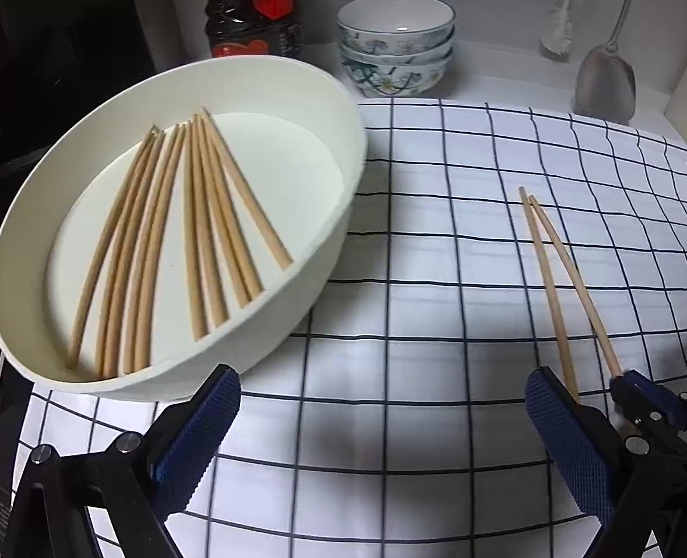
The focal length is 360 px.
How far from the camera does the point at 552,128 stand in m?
0.287

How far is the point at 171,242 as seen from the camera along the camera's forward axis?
0.749ft

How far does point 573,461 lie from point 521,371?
0.436 feet

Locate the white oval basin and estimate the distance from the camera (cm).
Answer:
(326, 240), 15.0 cm

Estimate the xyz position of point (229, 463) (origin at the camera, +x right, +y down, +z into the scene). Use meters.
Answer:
(-0.065, 0.102, 0.173)

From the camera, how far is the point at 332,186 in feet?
0.801

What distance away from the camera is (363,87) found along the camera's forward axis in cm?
32.0

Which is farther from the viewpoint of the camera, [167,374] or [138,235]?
[138,235]

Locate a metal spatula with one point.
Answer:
(605, 83)

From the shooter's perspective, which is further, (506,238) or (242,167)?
(242,167)

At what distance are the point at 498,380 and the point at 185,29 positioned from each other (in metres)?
0.501

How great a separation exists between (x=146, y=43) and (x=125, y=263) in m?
0.255

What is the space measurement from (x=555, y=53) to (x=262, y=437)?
514 mm

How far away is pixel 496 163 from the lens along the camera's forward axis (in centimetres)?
28.1

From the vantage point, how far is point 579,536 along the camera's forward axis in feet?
0.426

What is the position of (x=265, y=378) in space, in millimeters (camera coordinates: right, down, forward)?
(-46, 58, 199)

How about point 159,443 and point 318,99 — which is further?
point 318,99

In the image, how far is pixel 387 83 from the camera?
299mm

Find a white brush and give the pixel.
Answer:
(559, 34)

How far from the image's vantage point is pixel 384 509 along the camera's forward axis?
15.6 cm
